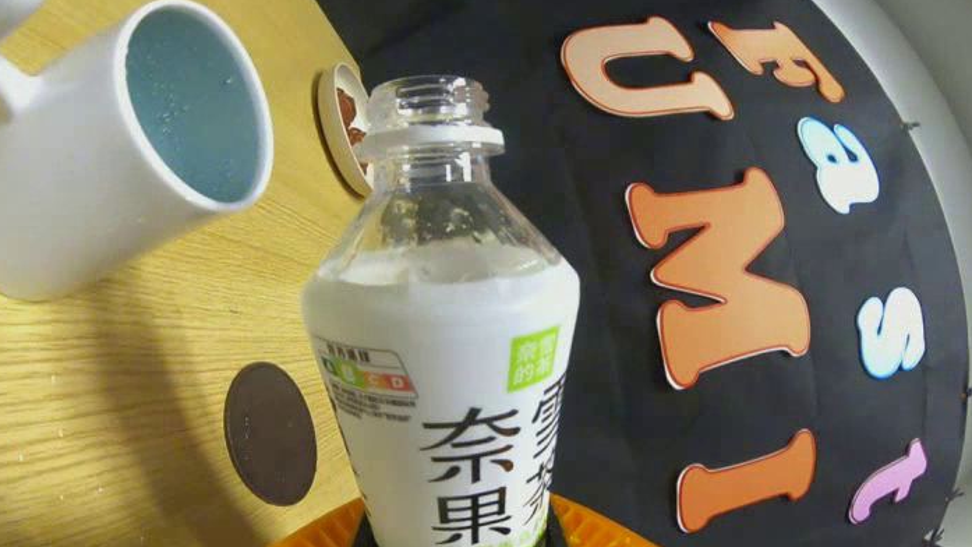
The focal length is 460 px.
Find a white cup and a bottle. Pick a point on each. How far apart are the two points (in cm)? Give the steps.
White cup: pixel (105, 147), depth ≈ 6.0 cm
Bottle: pixel (442, 377), depth ≈ 7.6 cm
Offset across the image ≈ 7.9 cm
Depth offset = 7.6 - 6.0 = 1.6 cm
Straight-line distance = √(offset across the image² + depth offset²) = √(7.9² + 1.6²) = 8.1 cm
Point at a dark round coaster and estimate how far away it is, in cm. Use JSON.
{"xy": [271, 434], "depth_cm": 25.5}
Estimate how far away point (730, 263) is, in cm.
61.7
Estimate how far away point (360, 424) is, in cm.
8.6
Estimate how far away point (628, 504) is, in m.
0.614
